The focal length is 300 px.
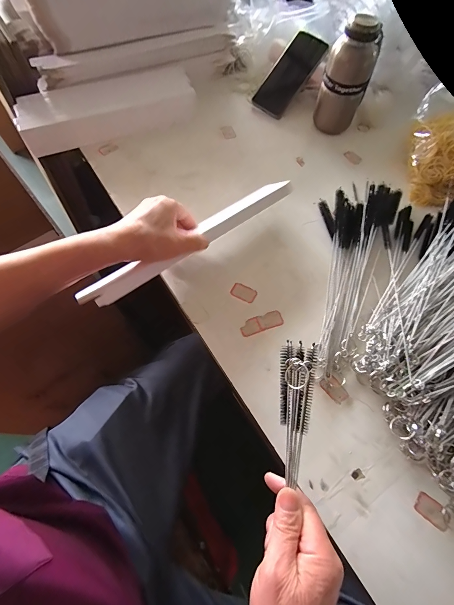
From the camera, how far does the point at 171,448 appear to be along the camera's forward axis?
0.457 meters

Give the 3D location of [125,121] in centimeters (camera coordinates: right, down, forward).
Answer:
(-19.2, -34.4, 57.1)

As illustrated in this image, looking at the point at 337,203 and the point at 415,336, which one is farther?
the point at 337,203

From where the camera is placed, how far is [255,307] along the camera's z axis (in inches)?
16.65

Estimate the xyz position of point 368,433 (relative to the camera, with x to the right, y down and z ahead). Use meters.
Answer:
(0.169, 0.158, 0.349)

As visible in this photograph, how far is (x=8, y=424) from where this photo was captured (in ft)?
2.349

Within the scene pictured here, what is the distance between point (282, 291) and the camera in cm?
43.2

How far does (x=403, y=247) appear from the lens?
44.3 cm

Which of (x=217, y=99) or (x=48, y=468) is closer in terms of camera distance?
(x=48, y=468)

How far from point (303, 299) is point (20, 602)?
0.391 metres

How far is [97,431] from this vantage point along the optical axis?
0.425 metres

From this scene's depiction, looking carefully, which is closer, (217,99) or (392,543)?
(392,543)

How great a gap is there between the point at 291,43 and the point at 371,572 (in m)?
0.832

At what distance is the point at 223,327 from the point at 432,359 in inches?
10.01

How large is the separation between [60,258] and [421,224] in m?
0.528

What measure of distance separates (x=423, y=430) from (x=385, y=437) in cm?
4.5

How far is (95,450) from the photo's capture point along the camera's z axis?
1.335ft

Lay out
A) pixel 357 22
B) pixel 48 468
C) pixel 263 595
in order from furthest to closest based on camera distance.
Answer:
pixel 357 22, pixel 48 468, pixel 263 595

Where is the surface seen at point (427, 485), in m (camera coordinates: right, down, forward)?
(0.225, 0.206, 0.324)

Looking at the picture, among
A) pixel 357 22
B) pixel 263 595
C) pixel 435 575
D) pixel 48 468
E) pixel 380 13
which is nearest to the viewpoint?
pixel 263 595

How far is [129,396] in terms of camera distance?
0.474 metres

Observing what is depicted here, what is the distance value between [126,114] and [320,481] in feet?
2.177

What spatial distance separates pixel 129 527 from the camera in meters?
0.349
